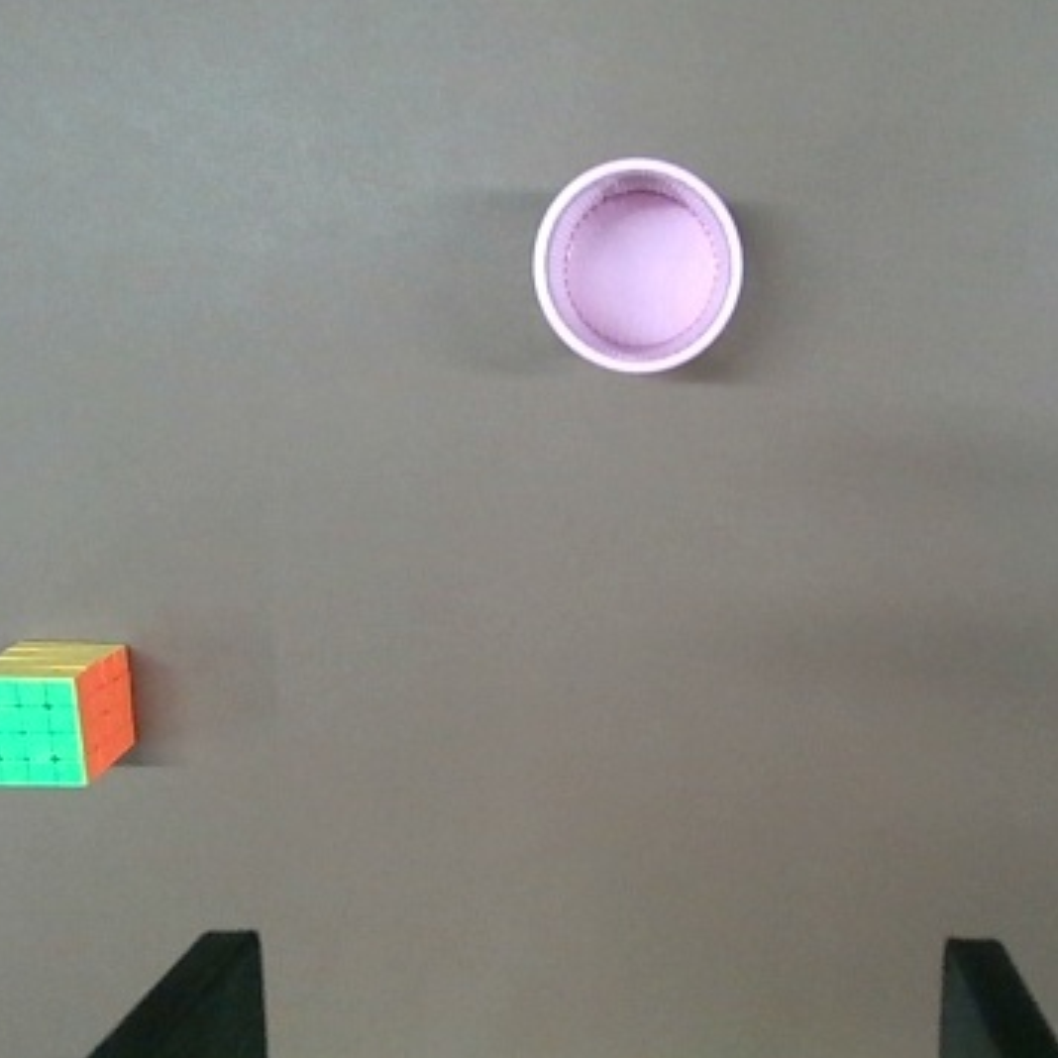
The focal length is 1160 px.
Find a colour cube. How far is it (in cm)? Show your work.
Position in the image: (49, 708)
Opposite edges: (47, 643), (47, 786)
Size in the image = 786 − 643 = 143 px
Physical size ≈ 7.6 cm
Depth = focal length × physical size / size in the image = 1160 × 7.6 / 143 = 61.7 cm
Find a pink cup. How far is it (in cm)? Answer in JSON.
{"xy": [637, 248], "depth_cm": 56.2}
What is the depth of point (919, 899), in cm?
66.9
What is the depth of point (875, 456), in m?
0.605
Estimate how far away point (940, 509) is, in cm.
61.3
